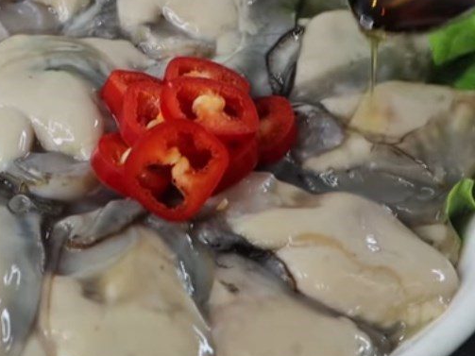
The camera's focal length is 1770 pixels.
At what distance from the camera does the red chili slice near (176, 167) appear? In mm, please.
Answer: 405
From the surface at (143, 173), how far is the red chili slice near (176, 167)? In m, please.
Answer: 0.008
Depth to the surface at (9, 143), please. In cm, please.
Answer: 41.5
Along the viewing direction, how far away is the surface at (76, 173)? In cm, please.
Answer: 41.1
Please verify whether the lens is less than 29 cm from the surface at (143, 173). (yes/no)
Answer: No.
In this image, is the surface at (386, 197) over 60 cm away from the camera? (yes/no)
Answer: No.
